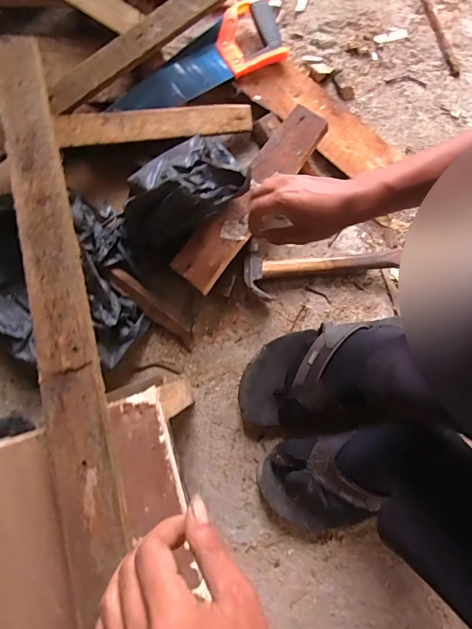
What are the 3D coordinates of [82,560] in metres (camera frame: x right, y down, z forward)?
(-0.123, 0.194, 0.398)

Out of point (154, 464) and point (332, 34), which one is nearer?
point (154, 464)

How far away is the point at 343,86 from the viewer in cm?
67.6

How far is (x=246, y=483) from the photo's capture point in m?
0.615

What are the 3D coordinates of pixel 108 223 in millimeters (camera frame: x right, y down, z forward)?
(-184, -139, 620)

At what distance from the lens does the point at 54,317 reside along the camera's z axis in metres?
0.414

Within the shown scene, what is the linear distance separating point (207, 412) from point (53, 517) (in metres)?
0.251

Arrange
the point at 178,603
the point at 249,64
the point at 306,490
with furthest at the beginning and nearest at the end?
the point at 249,64 > the point at 306,490 > the point at 178,603

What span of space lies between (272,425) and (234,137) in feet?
1.442

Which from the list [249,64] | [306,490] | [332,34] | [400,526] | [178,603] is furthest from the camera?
[332,34]

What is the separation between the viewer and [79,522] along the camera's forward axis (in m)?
0.399

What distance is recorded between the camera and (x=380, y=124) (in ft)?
2.224

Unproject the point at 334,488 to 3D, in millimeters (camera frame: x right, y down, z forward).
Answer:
(122, 203, 549)

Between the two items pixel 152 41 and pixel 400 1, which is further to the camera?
pixel 400 1

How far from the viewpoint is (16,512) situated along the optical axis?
16.06 inches

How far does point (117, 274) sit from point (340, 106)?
0.452 m

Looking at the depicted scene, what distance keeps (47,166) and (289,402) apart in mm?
399

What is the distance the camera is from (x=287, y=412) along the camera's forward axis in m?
0.594

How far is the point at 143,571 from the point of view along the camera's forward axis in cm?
28.0

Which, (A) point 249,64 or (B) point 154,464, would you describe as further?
(A) point 249,64

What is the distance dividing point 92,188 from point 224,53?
30.5cm

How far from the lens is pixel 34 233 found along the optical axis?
42.2cm

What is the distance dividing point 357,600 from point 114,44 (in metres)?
0.824
